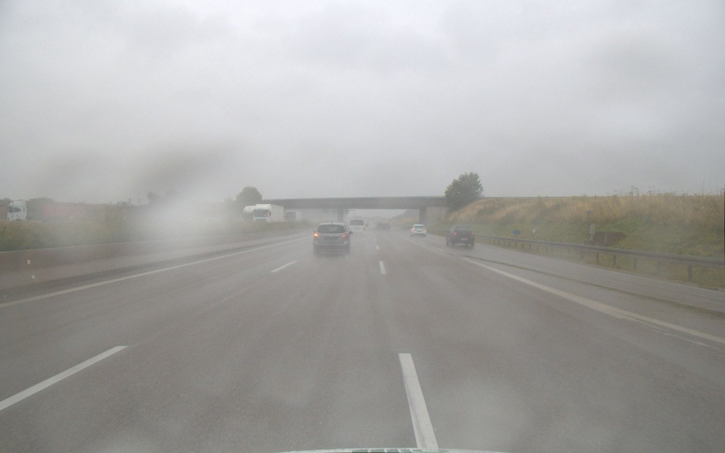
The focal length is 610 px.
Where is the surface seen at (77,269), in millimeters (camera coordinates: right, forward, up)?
(-7769, 16306, -1183)

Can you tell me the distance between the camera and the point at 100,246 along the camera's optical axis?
1804 cm

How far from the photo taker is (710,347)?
756cm

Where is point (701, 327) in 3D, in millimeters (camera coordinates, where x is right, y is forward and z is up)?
(5172, 9466, -1553)

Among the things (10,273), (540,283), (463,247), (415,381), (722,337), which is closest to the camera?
(415,381)

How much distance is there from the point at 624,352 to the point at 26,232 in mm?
13533

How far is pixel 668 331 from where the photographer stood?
8707 millimetres

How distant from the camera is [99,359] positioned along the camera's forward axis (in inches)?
269

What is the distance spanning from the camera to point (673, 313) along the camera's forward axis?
1085 cm

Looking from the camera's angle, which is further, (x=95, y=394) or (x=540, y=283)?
(x=540, y=283)

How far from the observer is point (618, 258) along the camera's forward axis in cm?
2751

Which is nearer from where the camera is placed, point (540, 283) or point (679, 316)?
point (679, 316)

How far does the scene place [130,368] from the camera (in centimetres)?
646

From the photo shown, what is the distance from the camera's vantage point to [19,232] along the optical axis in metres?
14.5

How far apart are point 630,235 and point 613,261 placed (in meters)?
7.30

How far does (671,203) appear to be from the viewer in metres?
34.5

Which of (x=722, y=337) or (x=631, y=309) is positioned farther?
(x=631, y=309)

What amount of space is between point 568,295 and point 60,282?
1211cm

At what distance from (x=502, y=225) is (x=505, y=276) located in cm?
4954

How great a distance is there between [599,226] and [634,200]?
292cm

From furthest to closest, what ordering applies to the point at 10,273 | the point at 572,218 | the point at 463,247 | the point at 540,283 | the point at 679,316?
the point at 572,218 > the point at 463,247 > the point at 540,283 > the point at 10,273 > the point at 679,316

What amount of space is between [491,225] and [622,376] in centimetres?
6731

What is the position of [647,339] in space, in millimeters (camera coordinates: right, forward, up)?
(3787, 8277, -1504)
